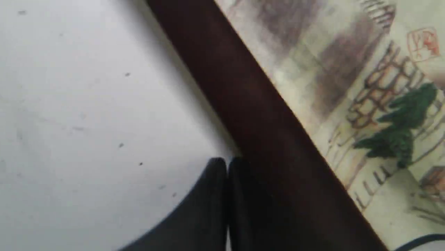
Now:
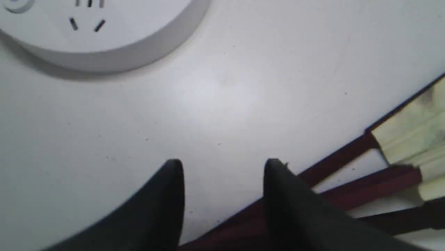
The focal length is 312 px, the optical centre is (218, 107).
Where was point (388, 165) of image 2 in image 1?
out of view
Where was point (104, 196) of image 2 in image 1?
out of view
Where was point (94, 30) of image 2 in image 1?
out of view
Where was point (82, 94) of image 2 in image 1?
out of view
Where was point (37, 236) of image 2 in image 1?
out of view
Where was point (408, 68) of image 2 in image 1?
out of view
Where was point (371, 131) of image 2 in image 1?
out of view
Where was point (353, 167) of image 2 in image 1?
out of view
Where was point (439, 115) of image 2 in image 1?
out of view
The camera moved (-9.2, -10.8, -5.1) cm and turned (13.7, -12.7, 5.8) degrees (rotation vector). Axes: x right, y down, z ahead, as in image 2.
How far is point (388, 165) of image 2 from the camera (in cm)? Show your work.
Match in image 1: out of view, so can't triangulate
Depth ≈ 18.5 cm
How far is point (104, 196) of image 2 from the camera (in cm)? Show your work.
Match in image 1: out of view, so can't triangulate
Depth ≈ 18.3 cm
